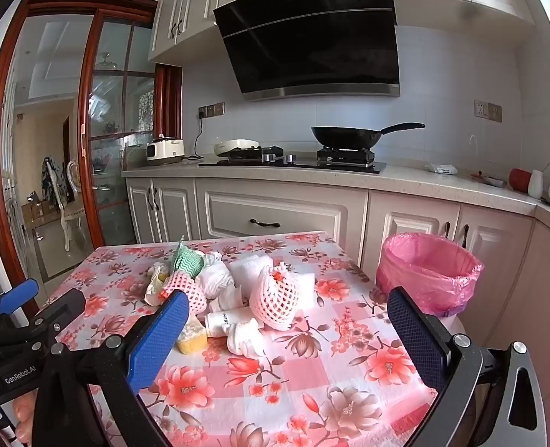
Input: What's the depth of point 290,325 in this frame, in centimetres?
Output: 37.3 cm
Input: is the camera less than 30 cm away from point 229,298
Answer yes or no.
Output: No
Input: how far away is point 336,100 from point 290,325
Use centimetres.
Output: 117.6 cm
